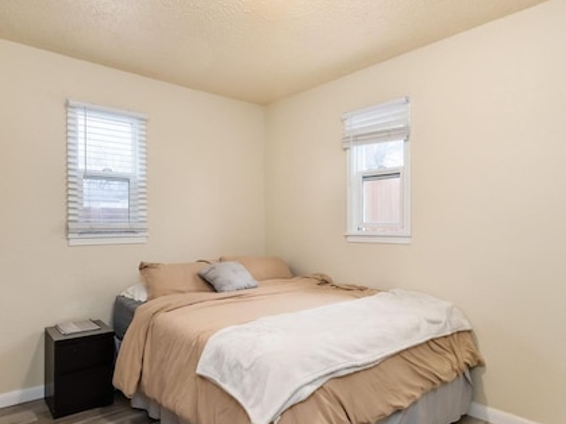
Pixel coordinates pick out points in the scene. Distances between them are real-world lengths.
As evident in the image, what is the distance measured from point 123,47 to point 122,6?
23.3 inches

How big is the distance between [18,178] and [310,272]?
8.27ft

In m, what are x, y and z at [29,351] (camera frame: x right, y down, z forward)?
(-1.85, 1.02, 2.75)

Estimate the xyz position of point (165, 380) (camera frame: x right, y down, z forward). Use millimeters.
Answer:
(-656, 940, 2112)

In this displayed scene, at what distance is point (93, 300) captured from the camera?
3.06m

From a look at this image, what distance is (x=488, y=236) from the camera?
2537 mm

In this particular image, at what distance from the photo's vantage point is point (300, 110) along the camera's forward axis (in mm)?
3928

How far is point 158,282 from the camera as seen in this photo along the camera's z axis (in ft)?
9.65

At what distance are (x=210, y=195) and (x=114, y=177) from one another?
0.94 metres

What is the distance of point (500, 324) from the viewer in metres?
2.46

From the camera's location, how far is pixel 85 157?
3086 millimetres

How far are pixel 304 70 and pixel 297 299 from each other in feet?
6.32

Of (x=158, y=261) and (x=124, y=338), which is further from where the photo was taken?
(x=158, y=261)

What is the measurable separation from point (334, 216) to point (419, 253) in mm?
893

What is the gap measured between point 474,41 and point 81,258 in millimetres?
3260

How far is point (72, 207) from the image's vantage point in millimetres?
2976

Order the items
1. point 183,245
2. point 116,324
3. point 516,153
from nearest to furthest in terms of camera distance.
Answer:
1. point 516,153
2. point 116,324
3. point 183,245

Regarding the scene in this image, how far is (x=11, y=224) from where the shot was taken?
2724mm

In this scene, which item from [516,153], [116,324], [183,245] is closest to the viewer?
[516,153]

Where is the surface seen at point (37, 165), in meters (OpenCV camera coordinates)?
(-1.82, -0.34, 2.85)

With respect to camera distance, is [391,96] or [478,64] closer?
[478,64]

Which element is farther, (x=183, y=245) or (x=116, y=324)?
(x=183, y=245)

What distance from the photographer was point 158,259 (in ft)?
11.3
